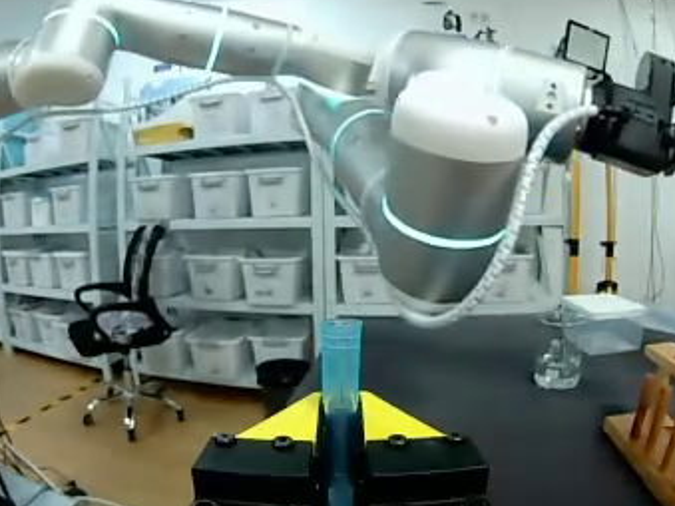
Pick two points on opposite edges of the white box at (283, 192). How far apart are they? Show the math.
Actual size ~ 29.0 cm
Opposite edges: (249, 192), (307, 192)
Apparent size = 307 - 249 = 58 px
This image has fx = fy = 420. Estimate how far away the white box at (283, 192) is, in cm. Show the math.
Depth = focal length * actual size / apparent size = 420 * 29.0 / 58 = 210.0 cm
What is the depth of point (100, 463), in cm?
134.7
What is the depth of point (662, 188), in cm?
212.4
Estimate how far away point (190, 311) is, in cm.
239.3
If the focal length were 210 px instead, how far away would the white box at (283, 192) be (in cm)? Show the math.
Depth = focal length * actual size / apparent size = 210 * 29.0 / 58 = 105.0 cm
